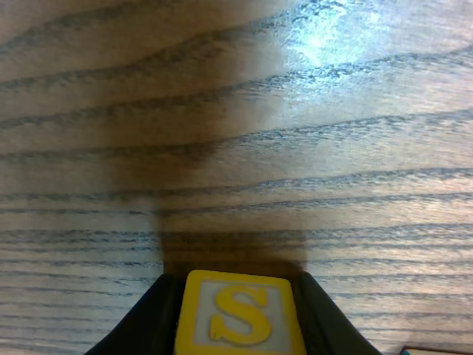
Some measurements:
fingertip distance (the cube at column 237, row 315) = 2 cm.
